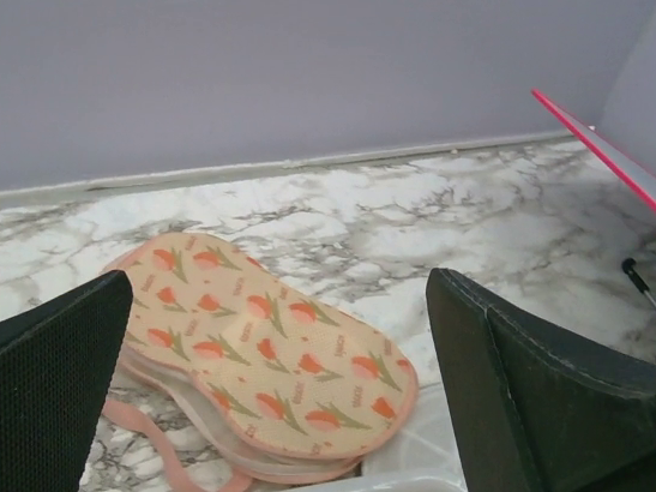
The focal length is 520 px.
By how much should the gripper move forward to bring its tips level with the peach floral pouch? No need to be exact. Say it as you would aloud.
one hundred four millimetres

